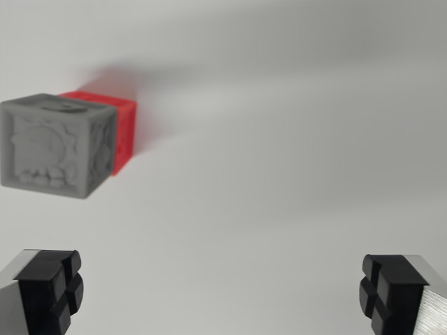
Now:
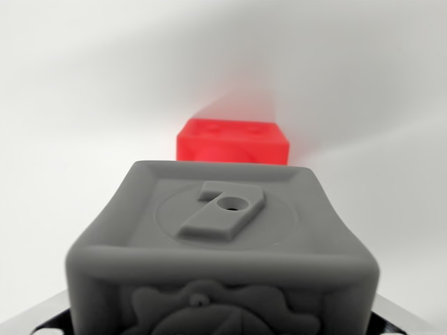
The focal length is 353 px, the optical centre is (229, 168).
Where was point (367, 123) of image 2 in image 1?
[199, 109]
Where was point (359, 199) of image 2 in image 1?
[194, 163]
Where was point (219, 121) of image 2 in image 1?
[95, 95]
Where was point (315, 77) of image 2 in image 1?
[163, 73]
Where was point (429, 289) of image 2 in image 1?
[244, 234]
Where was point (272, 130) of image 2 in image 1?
[126, 105]
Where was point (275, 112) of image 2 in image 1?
[136, 94]
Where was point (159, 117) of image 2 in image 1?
[54, 87]
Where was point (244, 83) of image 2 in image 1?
[114, 70]
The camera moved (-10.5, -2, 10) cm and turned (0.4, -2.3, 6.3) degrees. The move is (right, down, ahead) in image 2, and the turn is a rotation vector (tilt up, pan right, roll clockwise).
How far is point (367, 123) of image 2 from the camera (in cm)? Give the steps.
Same point in image 1: (199, 109)
Lens distortion: small
Without the rotation = (199, 109) rotated by (-0.4, 2.3, -6.3) degrees = (207, 115)
Disparity in x = 207 − 367 = -160 px
Pixels from centre = 207 − 229 = -22 px
Depth = (focal length × move right − pixels from centre × move ahead) / disparity = (353 × (-10.5) − (-22) × 10) / (-160) = (-3706.5 − (-220)) / (-160) = -3486.5 / (-160) = 21.8 cm
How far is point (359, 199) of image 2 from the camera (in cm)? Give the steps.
Same point in image 1: (194, 163)
Lens distortion: small
Without the rotation = (194, 163) rotated by (-0.4, 2.3, -6.3) degrees = (208, 169)
Disparity in x = 208 − 359 = -151 px
Pixels from centre = 208 − 229 = -21 px
Depth = (focal length × move right − pixels from centre × move ahead) / disparity = (353 × (-10.5) − (-21) × 10) / (-151) = (-3706.5 − (-210)) / (-151) = -3496.5 / (-151) = 23.2 cm
